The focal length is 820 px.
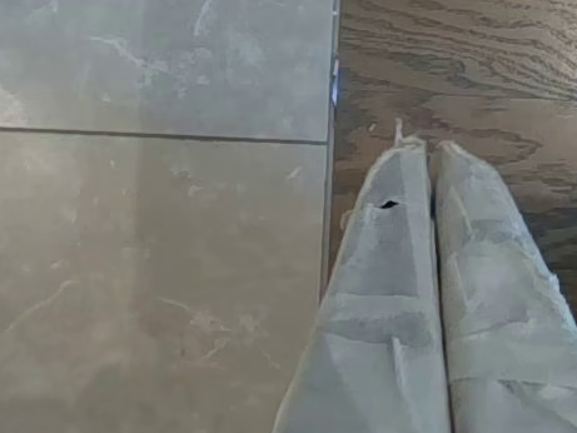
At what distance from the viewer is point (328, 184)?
0.596 metres

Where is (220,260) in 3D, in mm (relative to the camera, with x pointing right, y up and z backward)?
(-48, -33, -606)

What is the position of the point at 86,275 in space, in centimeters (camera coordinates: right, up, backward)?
(-14.9, -4.5, -61.9)

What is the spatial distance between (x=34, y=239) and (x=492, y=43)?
372 millimetres

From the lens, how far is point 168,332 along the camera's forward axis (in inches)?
24.13

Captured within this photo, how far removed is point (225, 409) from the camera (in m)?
0.611

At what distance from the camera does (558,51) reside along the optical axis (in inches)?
22.54

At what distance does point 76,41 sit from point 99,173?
100 millimetres

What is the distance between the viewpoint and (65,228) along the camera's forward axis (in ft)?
2.031

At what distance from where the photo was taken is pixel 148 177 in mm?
610

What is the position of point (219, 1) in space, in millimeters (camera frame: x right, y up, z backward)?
(-49, 159, -599)

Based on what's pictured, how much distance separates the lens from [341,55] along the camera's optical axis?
591mm

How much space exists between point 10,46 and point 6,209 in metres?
0.122

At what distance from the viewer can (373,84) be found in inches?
23.20

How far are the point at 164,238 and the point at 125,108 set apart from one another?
101mm

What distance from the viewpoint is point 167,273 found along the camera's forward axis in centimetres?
61.1
